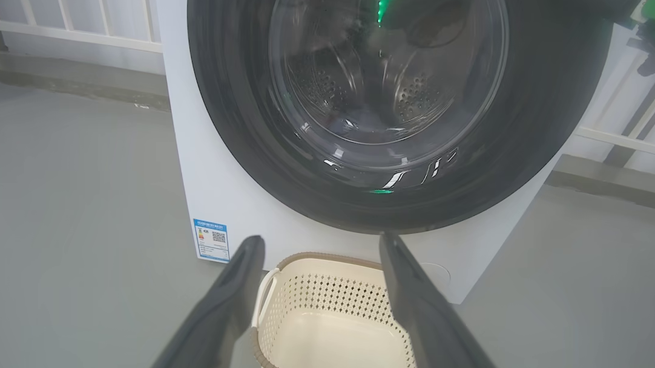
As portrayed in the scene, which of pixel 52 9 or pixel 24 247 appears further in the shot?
pixel 52 9

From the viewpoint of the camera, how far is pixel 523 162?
0.40 metres

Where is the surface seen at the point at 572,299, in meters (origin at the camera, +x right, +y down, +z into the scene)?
(0.639, 0.299, 0.718)

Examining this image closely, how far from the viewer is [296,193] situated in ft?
1.58

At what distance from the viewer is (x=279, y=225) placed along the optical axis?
0.57 m

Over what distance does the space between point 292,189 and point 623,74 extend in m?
1.50

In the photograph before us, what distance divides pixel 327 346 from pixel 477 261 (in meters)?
0.34

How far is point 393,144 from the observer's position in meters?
0.47

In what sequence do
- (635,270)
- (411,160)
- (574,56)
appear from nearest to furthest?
(574,56)
(411,160)
(635,270)

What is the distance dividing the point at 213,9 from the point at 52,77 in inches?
57.92

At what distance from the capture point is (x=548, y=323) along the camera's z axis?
64.5cm

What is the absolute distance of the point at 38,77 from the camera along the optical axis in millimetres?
1323

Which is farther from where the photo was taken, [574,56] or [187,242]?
[187,242]

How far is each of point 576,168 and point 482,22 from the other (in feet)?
4.48

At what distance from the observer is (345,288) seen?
1.898 ft

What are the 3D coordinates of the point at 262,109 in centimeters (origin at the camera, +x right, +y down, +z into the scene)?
(-9.4, -10.7, 44.2)

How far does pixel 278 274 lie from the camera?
50.4cm
